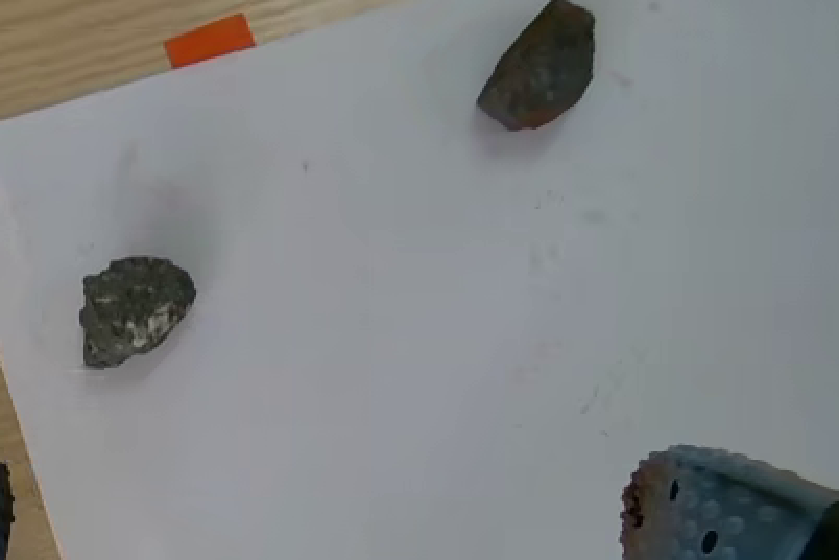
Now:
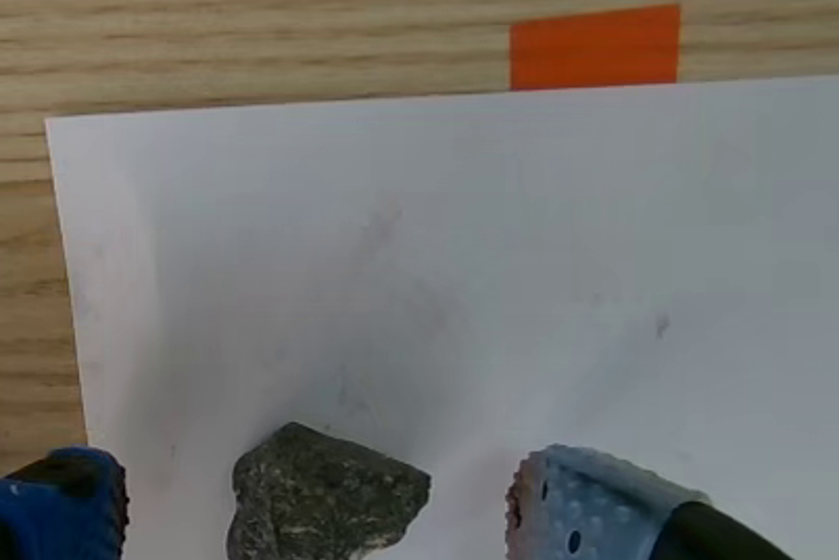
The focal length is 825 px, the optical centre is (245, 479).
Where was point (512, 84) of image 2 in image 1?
[173, 66]
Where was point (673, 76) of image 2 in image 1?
[254, 42]
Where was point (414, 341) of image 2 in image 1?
[168, 214]
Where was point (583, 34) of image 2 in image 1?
[201, 35]
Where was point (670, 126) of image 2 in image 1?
[264, 65]
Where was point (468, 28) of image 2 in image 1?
[142, 46]
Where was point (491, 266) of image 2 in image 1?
[197, 160]
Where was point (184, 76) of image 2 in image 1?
[3, 105]
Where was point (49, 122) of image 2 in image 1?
out of view
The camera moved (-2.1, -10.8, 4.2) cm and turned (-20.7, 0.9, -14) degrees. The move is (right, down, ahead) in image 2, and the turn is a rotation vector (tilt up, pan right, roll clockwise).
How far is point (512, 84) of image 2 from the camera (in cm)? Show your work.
In image 1: (173, 66)
Lens distortion: small
With the camera's turn undone = (173, 66) rotated by (20.7, -0.9, 14) degrees = (314, -422)
Parallax in y = -422 - 84 = -506 px
Pixels from centre = -422 - 479 = -901 px
Depth = (focal length · move down - pixels from centre · move ahead) / parallax = (825 · (-10.8) - (-901) · 4.2) / (-506) = (-8910 - (-3784.2)) / (-506) = -5125.8 / (-506) = 10.1 cm
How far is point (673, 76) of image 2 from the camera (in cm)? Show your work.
In image 1: (254, 42)
Lens distortion: small
With the camera's turn undone = (254, 42) rotated by (20.7, -0.9, 14) degrees = (427, -431)
Parallax in y = -431 - 76 = -507 px
Pixels from centre = -431 - 479 = -910 px
Depth = (focal length · move down - pixels from centre · move ahead) / parallax = (825 · (-10.8) - (-910) · 4.2) / (-507) = (-8910 - (-3822)) / (-507) = -5088 / (-507) = 10.0 cm
